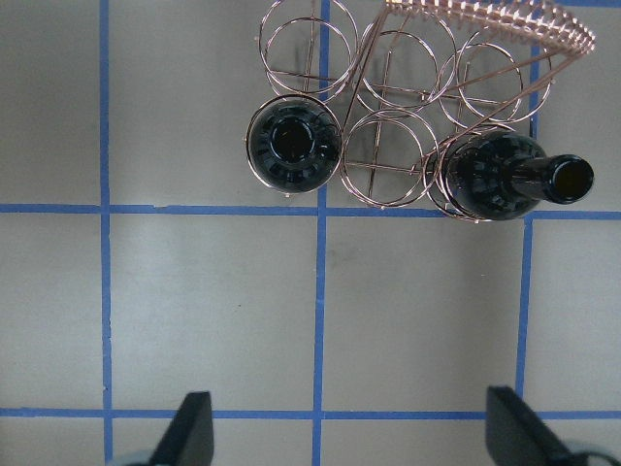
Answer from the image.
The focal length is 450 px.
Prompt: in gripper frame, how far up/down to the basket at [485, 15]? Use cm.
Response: Shift 14.6 centimetres up.

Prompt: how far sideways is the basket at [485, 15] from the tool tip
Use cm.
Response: Should be 5.9 centimetres right.

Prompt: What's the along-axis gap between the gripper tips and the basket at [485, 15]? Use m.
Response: It's 0.037 metres.

